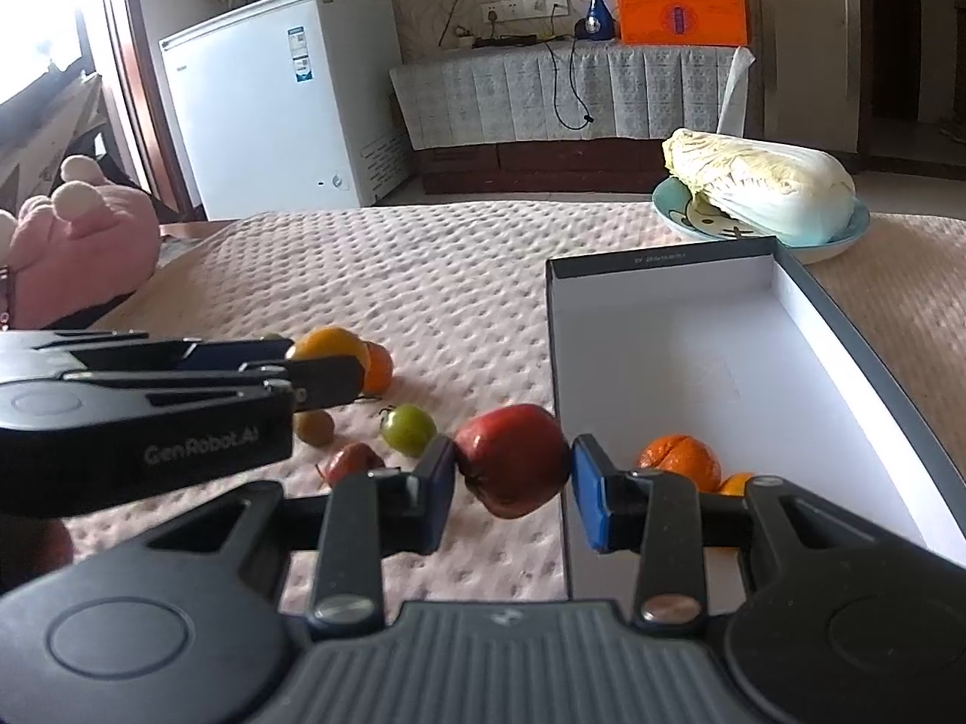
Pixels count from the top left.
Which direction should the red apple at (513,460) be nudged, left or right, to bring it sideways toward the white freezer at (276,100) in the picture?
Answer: left
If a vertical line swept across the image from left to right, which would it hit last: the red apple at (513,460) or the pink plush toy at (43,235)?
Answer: the red apple
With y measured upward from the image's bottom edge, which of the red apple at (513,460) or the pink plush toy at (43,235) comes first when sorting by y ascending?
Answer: the red apple
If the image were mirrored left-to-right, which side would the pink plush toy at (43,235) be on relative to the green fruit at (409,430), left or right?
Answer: right
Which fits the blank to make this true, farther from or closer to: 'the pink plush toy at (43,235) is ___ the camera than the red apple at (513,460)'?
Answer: farther from
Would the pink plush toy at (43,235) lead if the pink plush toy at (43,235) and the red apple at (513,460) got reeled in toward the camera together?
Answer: no
